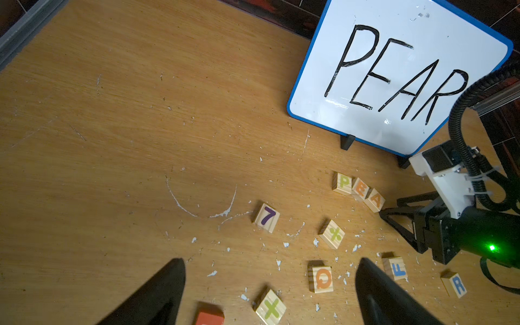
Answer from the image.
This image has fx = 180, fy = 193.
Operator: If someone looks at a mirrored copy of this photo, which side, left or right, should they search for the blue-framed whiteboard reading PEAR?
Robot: Left
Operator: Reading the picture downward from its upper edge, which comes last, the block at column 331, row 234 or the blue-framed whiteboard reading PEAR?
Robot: The block
